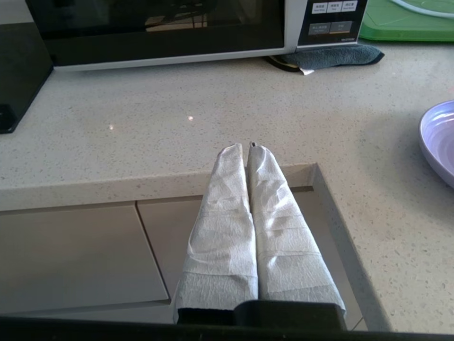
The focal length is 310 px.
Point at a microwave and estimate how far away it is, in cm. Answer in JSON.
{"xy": [100, 33], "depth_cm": 44.2}
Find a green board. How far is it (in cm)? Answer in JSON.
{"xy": [394, 24], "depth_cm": 56.6}
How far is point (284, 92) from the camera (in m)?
0.457
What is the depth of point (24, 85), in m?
0.501
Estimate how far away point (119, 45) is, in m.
0.456
